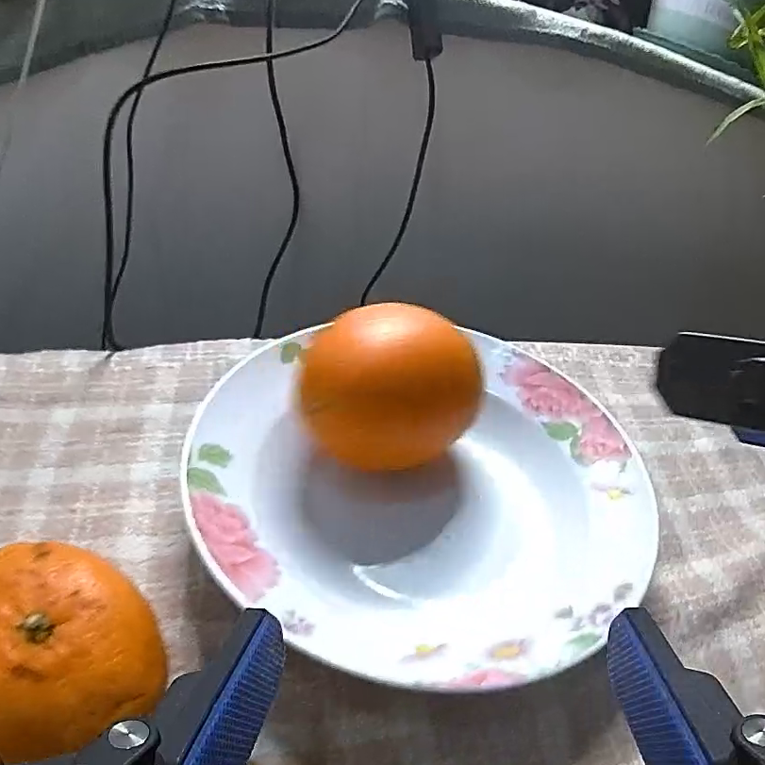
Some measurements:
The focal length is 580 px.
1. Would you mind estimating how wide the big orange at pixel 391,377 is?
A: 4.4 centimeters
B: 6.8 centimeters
B
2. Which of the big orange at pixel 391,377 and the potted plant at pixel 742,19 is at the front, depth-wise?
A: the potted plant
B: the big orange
B
